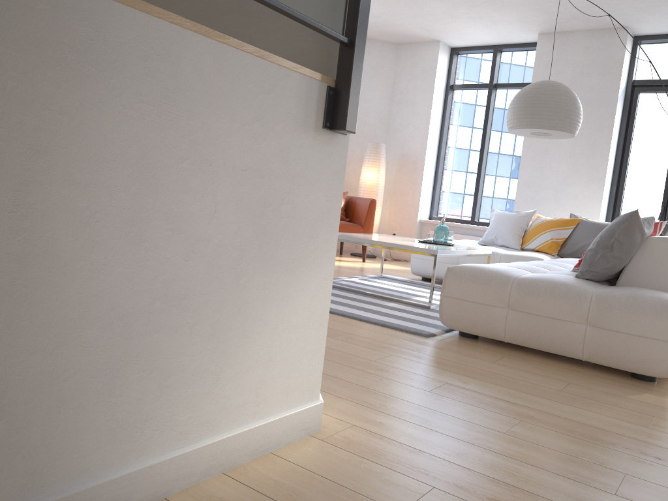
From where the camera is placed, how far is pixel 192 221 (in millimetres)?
1288

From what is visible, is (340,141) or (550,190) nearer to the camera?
(340,141)

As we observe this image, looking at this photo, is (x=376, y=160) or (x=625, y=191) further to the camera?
(x=376, y=160)

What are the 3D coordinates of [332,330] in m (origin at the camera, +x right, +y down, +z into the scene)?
(-0.01, 0.44, 3.22)

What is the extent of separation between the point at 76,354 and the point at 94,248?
0.67 ft

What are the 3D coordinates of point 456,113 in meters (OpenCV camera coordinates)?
(1.72, -1.93, 8.11)

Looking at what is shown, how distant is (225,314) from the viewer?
141cm

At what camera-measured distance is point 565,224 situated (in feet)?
18.9

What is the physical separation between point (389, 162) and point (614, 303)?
18.3 ft

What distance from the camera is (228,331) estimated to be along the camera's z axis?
1431 mm

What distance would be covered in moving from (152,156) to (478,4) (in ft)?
19.6

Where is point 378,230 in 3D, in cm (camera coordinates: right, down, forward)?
(64, -29, 832)

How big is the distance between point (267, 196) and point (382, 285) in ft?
12.4

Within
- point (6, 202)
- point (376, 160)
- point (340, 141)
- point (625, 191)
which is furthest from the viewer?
point (376, 160)

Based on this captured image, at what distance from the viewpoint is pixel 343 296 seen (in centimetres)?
433

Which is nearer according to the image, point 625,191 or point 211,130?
point 211,130

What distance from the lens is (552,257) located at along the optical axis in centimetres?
553

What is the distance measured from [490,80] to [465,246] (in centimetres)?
359

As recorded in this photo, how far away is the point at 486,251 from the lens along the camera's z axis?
4.98 metres

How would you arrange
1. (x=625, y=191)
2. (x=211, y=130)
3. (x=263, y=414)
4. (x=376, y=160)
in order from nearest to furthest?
(x=211, y=130)
(x=263, y=414)
(x=625, y=191)
(x=376, y=160)

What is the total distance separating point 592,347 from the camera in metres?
2.94

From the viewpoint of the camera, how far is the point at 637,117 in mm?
6802

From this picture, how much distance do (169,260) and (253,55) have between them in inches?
20.6
